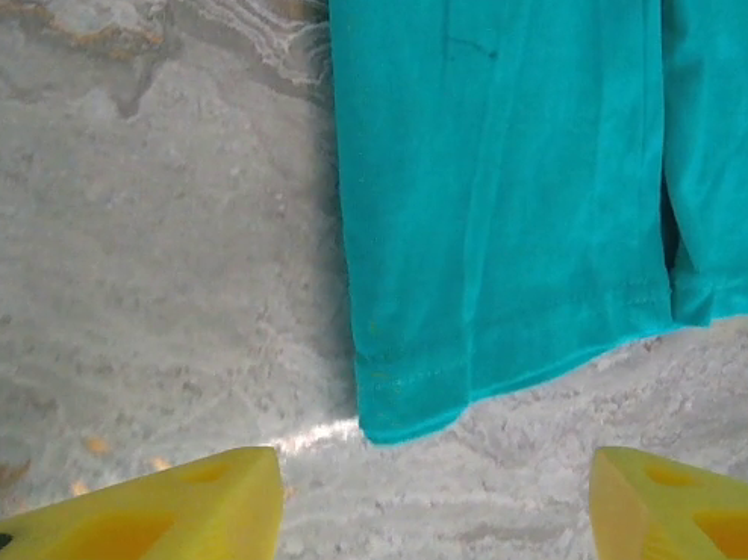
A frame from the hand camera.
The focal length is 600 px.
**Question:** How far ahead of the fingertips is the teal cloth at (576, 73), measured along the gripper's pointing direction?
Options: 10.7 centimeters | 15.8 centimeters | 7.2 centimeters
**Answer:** 10.7 centimeters

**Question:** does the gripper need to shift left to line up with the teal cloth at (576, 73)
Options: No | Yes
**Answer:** No

